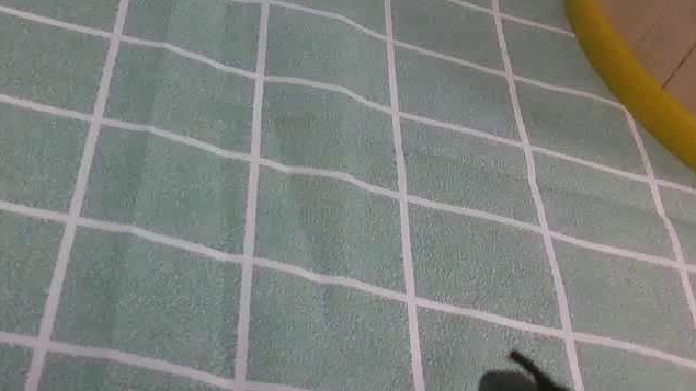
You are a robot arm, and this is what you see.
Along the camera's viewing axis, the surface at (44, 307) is 227 millimetres out.
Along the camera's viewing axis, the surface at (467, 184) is 317 millimetres out.
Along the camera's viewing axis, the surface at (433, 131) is 329 millimetres out.
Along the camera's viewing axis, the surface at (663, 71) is 370 millimetres out.
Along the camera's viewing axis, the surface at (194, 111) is 292 millimetres out.
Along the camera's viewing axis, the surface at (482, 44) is 375 millimetres out.
